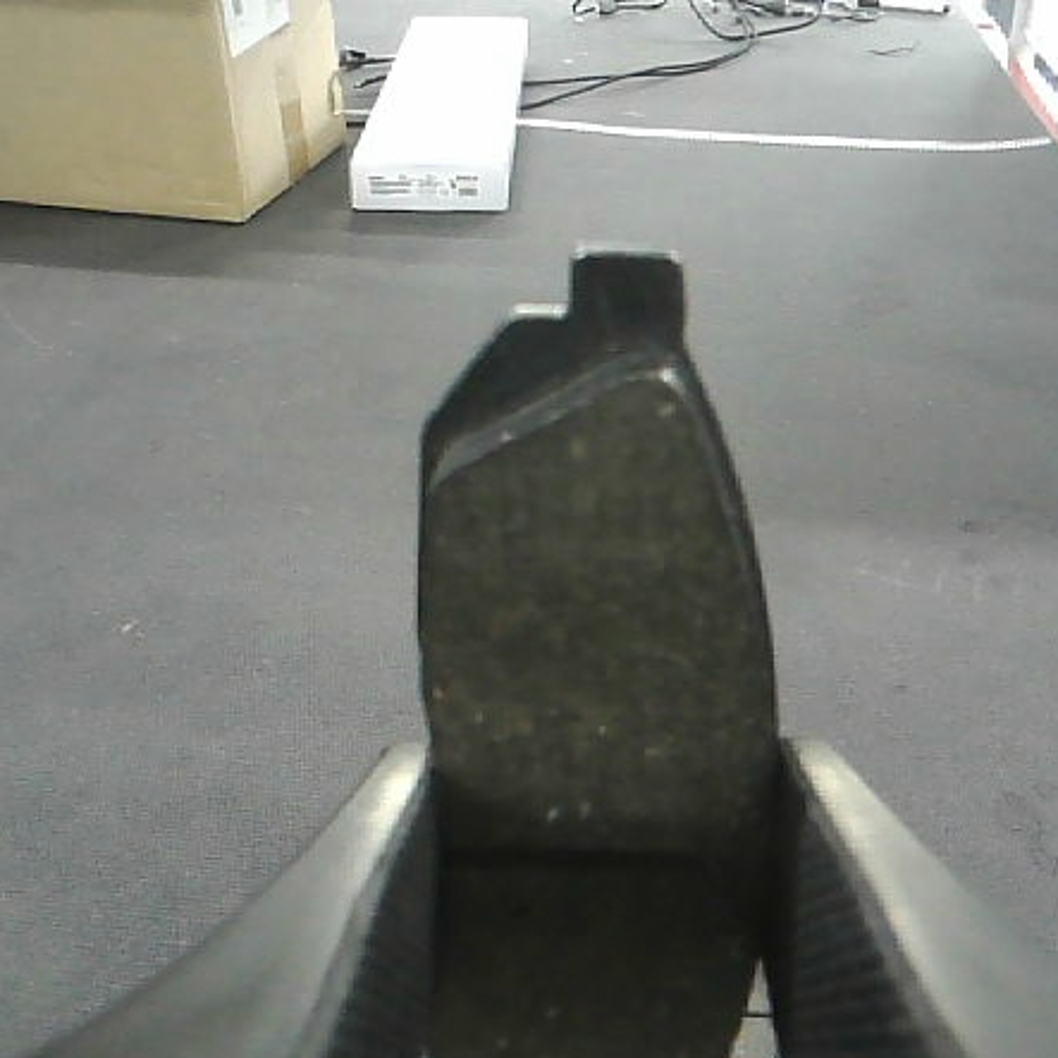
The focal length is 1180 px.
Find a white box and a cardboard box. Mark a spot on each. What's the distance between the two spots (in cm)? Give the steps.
White box: pixel (433, 149), depth ~ 106.9 cm
Cardboard box: pixel (189, 108), depth ~ 98.0 cm
Offset in the image plane ~ 18.7 cm
Depth offset = 106.9 - 98.0 = 8.9 cm
Straight-line distance = sqrt(offset in the image plane**2 + depth offset**2) = sqrt(18.7**2 + 8.9**2) = 20.7 cm
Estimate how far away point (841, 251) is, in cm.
100.8
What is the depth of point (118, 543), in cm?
64.2
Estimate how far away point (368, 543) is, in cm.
64.6
